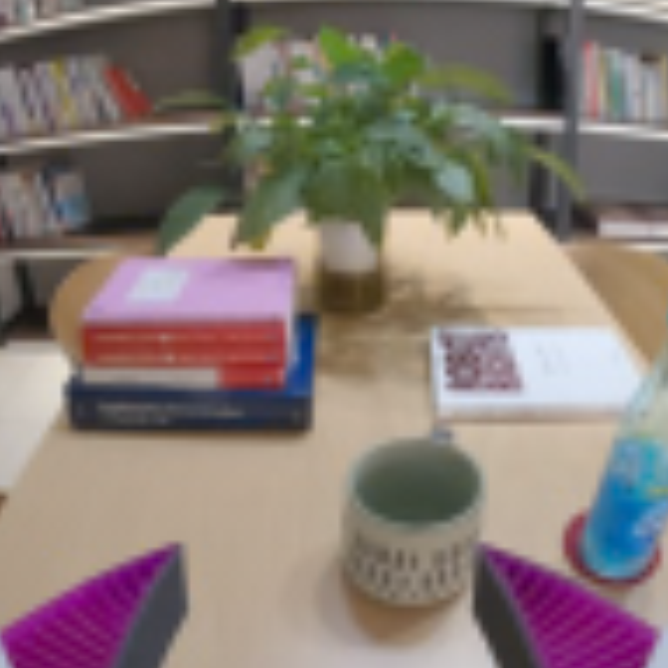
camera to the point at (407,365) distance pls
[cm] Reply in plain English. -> In camera coordinates, the point at (407,365) has a depth of 69.8 cm.
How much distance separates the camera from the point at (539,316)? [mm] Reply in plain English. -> The point at (539,316) lies at roughly 792 mm from the camera.
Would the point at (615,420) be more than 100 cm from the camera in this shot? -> No
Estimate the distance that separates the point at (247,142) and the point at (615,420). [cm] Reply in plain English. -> The point at (247,142) and the point at (615,420) are 52.7 cm apart.
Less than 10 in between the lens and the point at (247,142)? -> No
